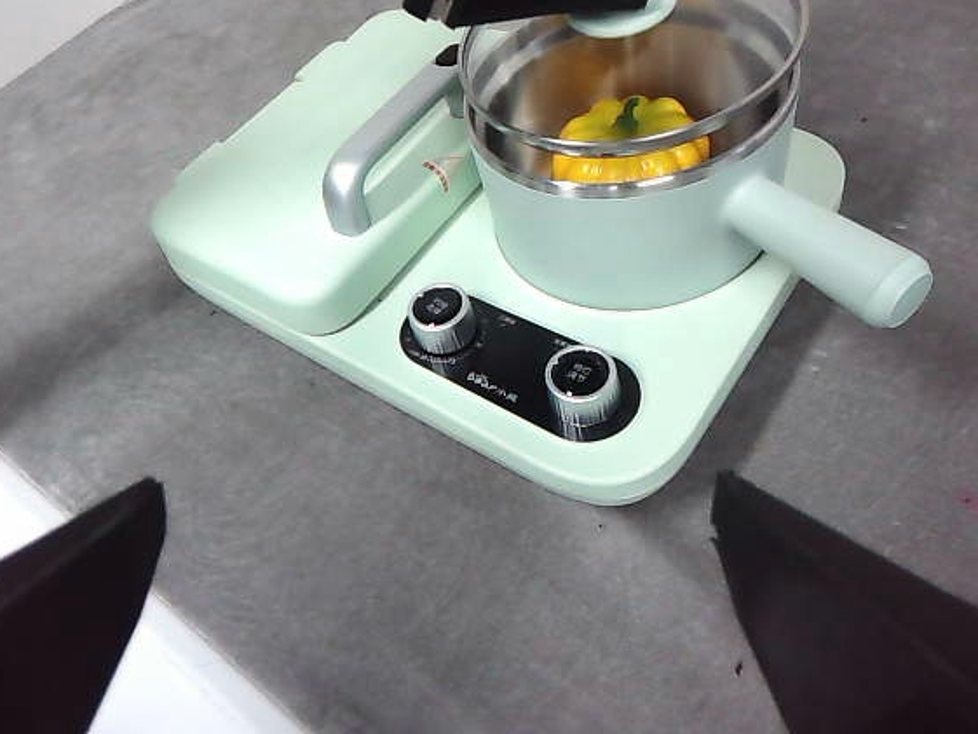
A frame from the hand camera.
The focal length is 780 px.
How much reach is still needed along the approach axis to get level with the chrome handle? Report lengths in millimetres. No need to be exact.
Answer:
~315 millimetres
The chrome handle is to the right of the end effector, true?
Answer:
no
